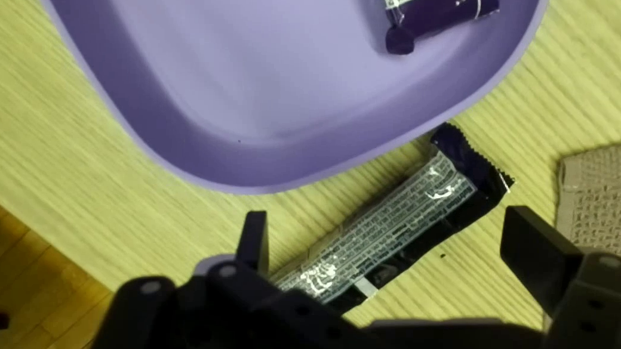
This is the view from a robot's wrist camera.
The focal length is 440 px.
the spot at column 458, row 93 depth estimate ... 17.8 cm
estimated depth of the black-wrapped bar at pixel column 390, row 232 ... 19.8 cm
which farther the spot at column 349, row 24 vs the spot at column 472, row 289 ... The spot at column 472, row 289
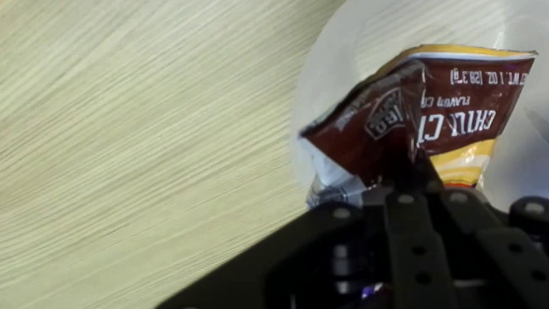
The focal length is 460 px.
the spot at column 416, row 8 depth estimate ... 28.7 cm
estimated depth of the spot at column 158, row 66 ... 32.0 cm
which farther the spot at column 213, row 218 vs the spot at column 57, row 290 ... The spot at column 57, row 290
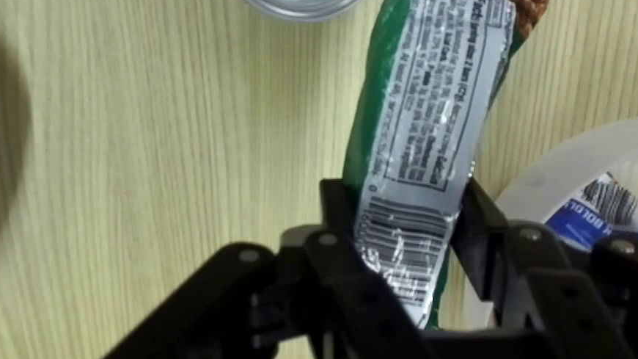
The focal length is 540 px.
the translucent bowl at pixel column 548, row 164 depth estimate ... 25.8 cm
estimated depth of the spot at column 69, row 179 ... 28.8 cm
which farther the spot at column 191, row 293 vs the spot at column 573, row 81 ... The spot at column 573, row 81
